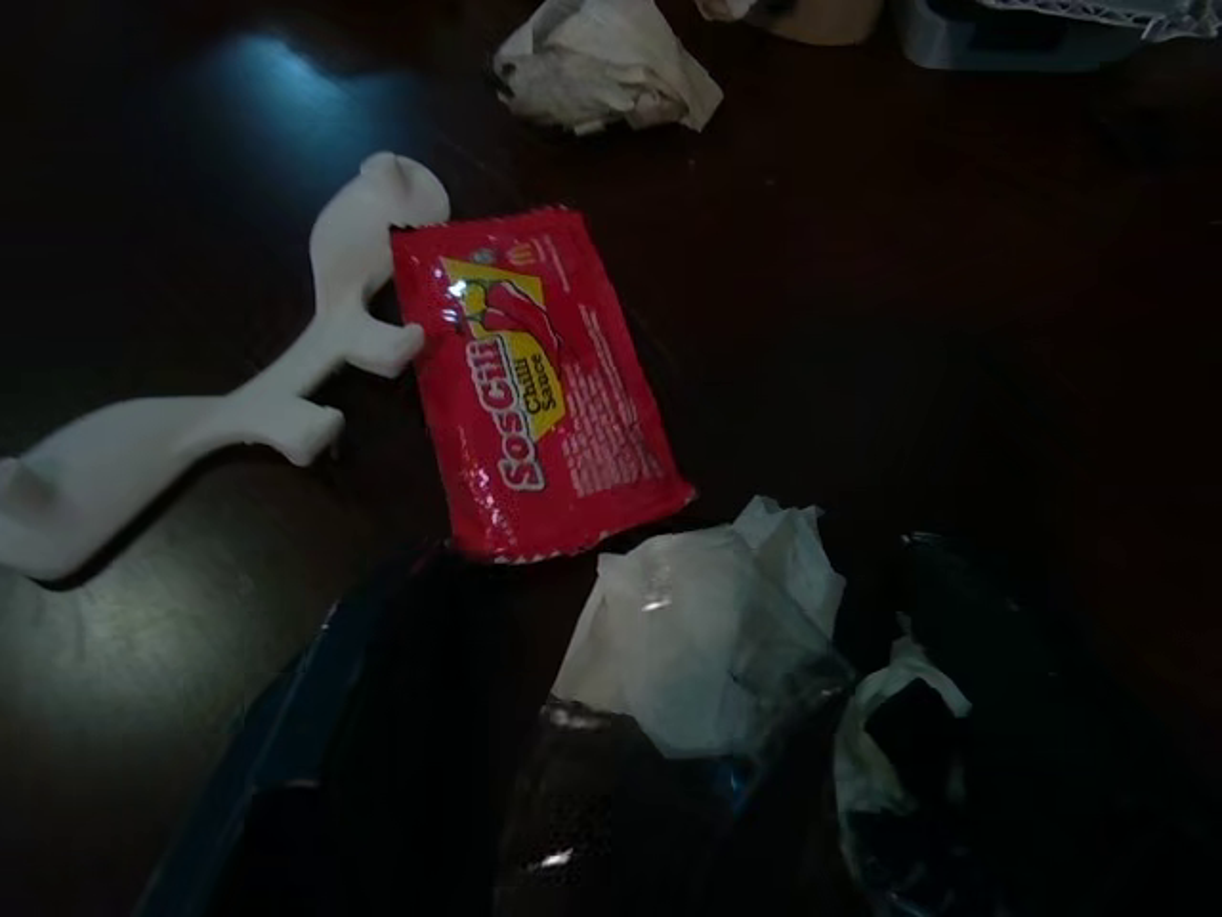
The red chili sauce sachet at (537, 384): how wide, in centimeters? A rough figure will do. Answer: About 3 centimeters
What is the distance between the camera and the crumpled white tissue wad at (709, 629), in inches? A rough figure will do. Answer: About 4 inches
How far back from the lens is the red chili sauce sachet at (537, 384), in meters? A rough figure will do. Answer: About 0.12 meters
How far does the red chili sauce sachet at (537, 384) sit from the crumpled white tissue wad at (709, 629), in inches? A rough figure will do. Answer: About 2 inches
